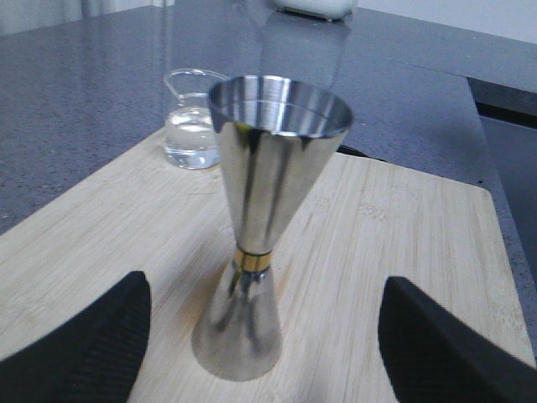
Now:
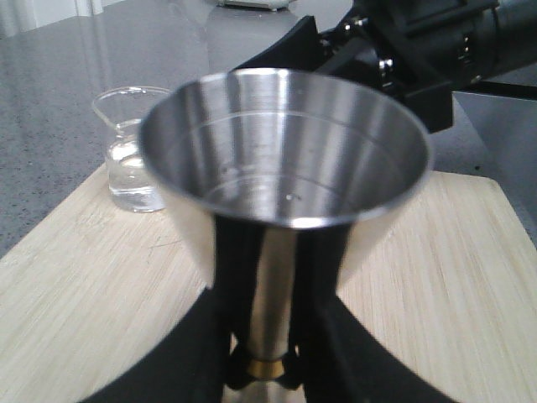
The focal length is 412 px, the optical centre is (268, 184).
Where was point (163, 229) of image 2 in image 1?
[201, 183]
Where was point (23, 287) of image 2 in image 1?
[94, 204]
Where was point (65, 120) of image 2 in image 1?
[132, 92]
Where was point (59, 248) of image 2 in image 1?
[121, 183]
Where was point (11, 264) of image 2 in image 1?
[86, 187]
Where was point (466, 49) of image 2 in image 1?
moved
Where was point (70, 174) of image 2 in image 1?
[133, 134]
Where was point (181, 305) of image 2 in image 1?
[206, 235]
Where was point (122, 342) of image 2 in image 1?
[160, 250]
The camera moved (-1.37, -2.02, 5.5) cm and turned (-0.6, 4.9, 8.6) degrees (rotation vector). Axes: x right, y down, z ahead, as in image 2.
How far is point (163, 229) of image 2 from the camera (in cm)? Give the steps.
Match in image 1: (201, 183)
Lens distortion: small
Without the rotation = (201, 183) rotated by (0.6, -4.9, -8.6) degrees = (165, 192)
Shift in y = 192 - 229 = -37 px
Pixels from centre = 192 - 184 = 8 px
Depth = (focal length * move down - pixels from centre * move ahead) / shift = (412 * (-2.02) - 8 * 5.5) / (-37) = (-832.24 - 44) / (-37) = -876.24 / (-37) = 23.7 cm
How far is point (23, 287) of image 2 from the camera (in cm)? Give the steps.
Match in image 1: (94, 204)
Lens distortion: small
Without the rotation = (94, 204) rotated by (0.6, -4.9, -8.6) degrees = (56, 230)
Shift in y = 230 - 287 = -57 px
Pixels from centre = 230 - 184 = 46 px
Depth = (focal length * move down - pixels from centre * move ahead) / shift = (412 * (-2.02) - 46 * 5.5) / (-57) = (-832.24 - 253) / (-57) = -1085.24 / (-57) = 19.0 cm
